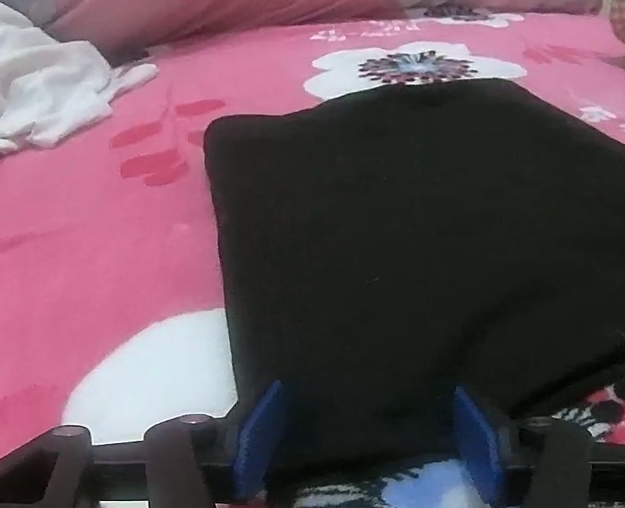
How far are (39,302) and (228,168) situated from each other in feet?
0.431

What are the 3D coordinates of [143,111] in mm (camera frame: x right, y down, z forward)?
(-164, -136, 530)

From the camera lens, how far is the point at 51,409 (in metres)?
0.176

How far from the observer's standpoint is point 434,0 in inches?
36.82

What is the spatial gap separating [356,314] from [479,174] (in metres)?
0.126

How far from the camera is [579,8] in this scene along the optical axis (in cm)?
103.6

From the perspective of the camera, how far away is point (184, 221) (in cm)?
30.1

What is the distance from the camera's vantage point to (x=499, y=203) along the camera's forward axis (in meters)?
0.253

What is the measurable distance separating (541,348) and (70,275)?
20.6 cm

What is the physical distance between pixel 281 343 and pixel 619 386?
0.357ft

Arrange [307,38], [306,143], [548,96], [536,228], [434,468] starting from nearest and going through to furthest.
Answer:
[434,468] → [536,228] → [306,143] → [548,96] → [307,38]

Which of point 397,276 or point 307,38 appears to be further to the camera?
point 307,38

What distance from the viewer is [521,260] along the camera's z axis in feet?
0.697

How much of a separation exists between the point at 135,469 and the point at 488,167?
24.4cm

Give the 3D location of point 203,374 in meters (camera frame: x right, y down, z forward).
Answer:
(-0.037, 0.040, 0.189)

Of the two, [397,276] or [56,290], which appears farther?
[56,290]

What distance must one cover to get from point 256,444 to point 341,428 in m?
0.047

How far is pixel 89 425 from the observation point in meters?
0.170

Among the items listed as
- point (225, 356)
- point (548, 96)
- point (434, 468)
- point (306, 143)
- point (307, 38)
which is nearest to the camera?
point (434, 468)

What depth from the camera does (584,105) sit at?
440mm

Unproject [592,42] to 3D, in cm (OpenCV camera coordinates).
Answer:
(40.2, -31.3, 73.4)

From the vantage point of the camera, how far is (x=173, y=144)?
0.433 metres
